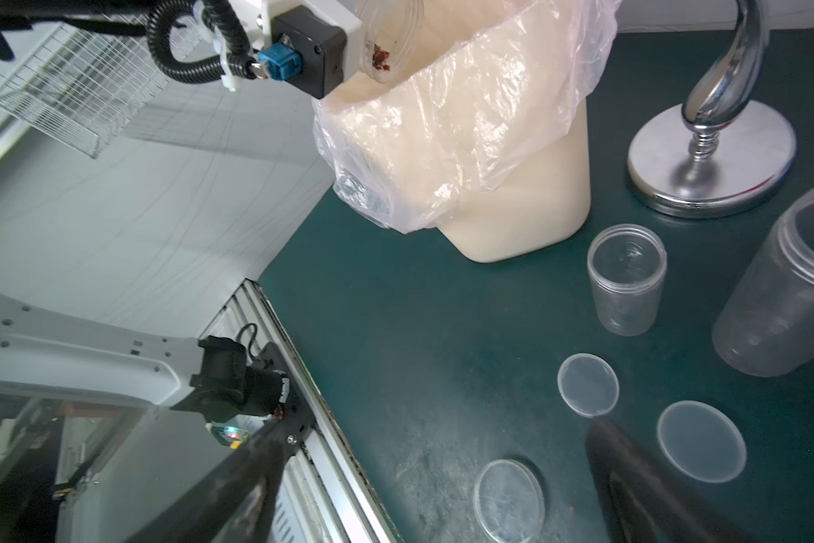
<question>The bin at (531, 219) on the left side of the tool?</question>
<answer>No</answer>
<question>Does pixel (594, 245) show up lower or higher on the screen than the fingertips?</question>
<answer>Higher</answer>
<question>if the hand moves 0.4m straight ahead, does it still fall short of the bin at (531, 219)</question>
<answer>No</answer>
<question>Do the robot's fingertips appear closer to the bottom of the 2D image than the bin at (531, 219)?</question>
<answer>Yes</answer>
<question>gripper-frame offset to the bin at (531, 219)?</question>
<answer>Right by 0.104m / down by 0.024m / forward by 0.260m</answer>
